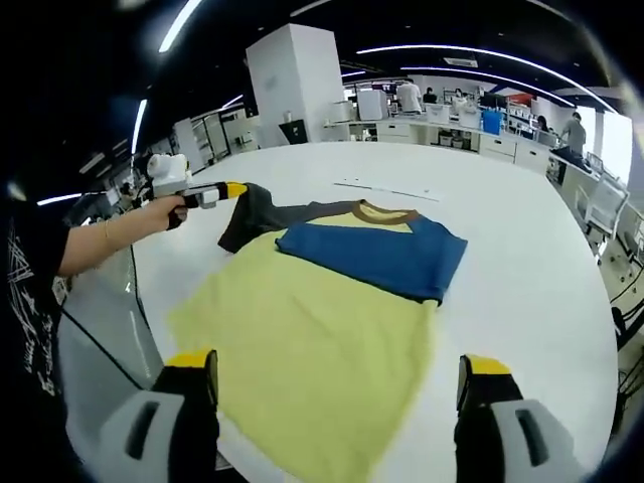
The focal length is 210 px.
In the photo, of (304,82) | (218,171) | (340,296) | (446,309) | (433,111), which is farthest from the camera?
(304,82)

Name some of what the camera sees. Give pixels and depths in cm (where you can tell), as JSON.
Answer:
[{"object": "large white round desk", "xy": [523, 282]}, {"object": "garment", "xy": [312, 342], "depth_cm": 22.3}, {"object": "sleeve", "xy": [252, 216], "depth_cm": 40.5}]

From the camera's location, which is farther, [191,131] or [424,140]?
[191,131]

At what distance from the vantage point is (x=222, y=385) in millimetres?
185

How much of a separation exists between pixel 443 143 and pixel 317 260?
4982mm

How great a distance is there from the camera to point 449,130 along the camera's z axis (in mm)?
3641

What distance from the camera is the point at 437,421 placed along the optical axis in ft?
0.427

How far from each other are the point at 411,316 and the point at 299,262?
189 millimetres

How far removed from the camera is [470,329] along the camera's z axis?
195 mm

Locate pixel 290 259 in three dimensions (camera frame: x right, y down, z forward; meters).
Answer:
(-0.070, 0.005, 0.344)

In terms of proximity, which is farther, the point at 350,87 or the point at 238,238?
the point at 350,87

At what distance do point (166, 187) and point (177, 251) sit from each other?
253mm

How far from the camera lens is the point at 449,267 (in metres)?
0.263

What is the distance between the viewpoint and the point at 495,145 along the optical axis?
140.4 cm

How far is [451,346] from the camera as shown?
0.611ft

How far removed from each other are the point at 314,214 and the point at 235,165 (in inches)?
42.87

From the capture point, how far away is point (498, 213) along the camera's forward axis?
1.173ft

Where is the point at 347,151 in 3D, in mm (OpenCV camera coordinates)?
(68, -484, 894)
